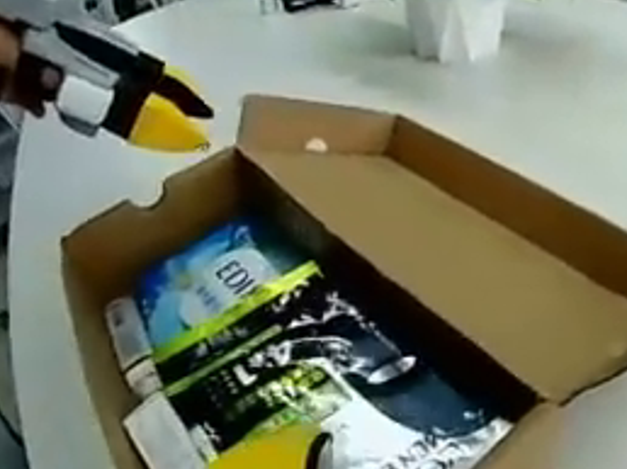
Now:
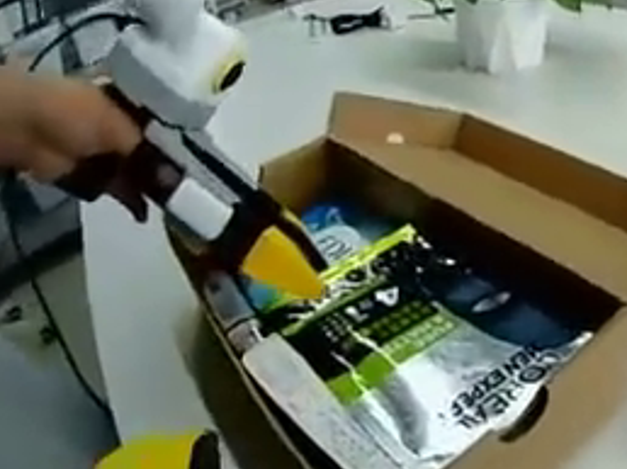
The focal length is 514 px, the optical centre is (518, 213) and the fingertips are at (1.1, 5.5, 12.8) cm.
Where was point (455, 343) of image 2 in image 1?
[346, 424]
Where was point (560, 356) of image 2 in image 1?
[464, 448]
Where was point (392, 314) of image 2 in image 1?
[282, 378]
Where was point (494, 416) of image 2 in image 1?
out of view
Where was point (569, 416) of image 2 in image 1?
out of view
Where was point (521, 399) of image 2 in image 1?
out of view
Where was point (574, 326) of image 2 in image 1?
[487, 408]
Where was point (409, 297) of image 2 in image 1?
[302, 357]
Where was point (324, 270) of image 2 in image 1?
[220, 311]
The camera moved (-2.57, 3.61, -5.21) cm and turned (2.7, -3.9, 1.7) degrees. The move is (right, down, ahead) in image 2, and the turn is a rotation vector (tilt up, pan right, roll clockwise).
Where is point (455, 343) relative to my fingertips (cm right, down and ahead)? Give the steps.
Match in image 1: (346, 424)
Lens distortion: too large to triangulate
Estimated depth ~ 24.8 cm
Right of the camera ~ -3.1 cm
Down from the camera ~ 6.5 cm
From the fingertips = (right, down, depth) - fingertips = (-3.1, 6.5, 24.8) - (1.1, 5.5, 12.8) = (-4.2, 1.0, 12.0) cm
Would the fingertips close on that exact spot? no
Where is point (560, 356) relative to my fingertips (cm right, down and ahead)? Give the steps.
Match in image 1: (464, 448)
Lens distortion: too large to triangulate
Estimated depth ~ 24.1 cm
Right of the camera ~ 2.0 cm
Down from the camera ~ 6.9 cm
From the fingertips = (right, down, depth) - fingertips = (2.0, 6.9, 24.1) - (1.1, 5.5, 12.8) = (0.9, 1.4, 11.3) cm
Would the fingertips close on that exact spot? no
